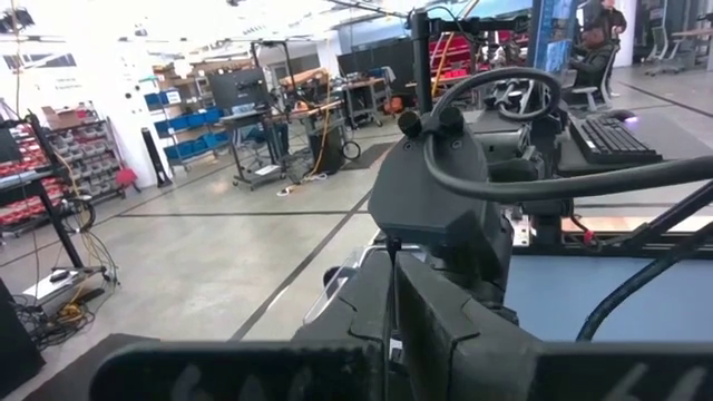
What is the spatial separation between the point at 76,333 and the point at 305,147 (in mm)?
3743

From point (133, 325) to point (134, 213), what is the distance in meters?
2.96

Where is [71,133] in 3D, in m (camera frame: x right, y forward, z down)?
(-4.201, 5.207, -1.038)

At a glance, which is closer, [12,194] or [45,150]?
[12,194]

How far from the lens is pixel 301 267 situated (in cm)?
266.9

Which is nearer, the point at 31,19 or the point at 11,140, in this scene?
the point at 11,140

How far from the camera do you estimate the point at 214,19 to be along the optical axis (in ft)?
18.09

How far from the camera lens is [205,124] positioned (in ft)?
19.35

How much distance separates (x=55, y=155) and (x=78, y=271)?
92.8cm

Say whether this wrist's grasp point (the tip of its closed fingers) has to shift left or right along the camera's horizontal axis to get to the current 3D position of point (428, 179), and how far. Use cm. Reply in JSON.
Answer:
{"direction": "right", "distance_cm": 2.5}

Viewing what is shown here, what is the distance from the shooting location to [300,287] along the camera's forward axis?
2.42 m

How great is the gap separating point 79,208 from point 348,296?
149.53 inches

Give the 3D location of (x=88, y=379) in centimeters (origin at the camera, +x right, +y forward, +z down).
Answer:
(-144.6, 190.3, 93.4)

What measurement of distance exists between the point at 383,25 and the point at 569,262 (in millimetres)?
5999

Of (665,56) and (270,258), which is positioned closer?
(270,258)

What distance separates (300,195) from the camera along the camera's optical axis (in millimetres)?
4264

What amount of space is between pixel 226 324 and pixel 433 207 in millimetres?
2290

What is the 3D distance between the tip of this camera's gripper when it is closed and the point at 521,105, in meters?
0.30

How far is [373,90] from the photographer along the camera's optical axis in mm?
5866

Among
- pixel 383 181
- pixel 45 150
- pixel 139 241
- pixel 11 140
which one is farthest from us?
pixel 139 241

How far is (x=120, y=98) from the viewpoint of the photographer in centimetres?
541.7

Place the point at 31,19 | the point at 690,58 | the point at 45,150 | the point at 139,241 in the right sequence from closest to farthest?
the point at 45,150 → the point at 139,241 → the point at 31,19 → the point at 690,58

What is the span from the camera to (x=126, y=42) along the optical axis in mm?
5336

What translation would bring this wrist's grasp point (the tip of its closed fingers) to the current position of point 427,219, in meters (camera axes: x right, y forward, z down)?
(0.023, 0.068, -0.011)

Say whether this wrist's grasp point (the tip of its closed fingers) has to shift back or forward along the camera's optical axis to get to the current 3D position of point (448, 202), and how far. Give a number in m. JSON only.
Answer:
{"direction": "forward", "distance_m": 0.067}

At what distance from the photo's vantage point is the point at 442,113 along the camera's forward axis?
7.79 inches

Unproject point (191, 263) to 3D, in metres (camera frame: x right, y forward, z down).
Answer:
(-1.448, 3.084, 0.508)
